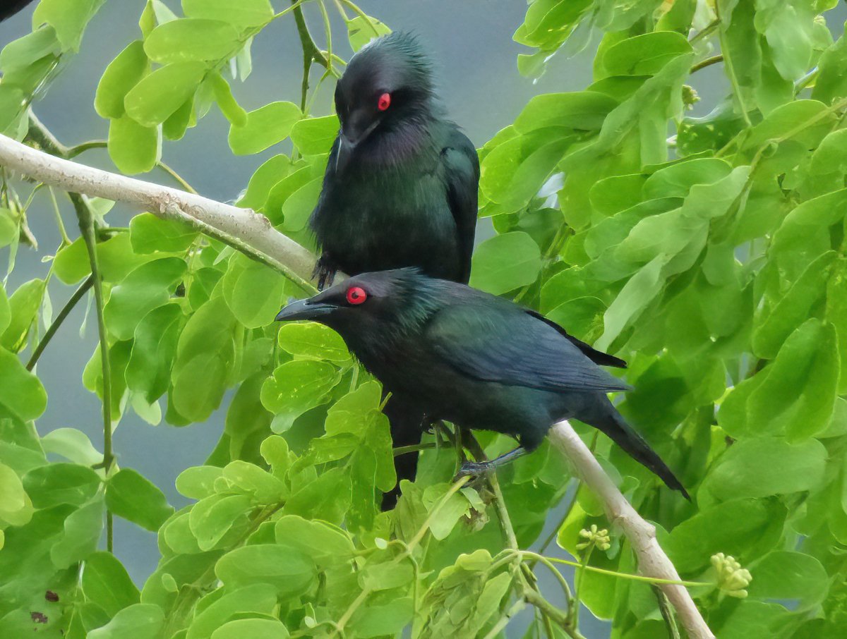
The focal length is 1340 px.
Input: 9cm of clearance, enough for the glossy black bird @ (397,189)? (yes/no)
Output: Yes.
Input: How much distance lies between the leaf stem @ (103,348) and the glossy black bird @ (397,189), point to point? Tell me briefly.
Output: Just about 15.4cm.
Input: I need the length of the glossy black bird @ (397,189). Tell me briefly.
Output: Probably 20.4cm.
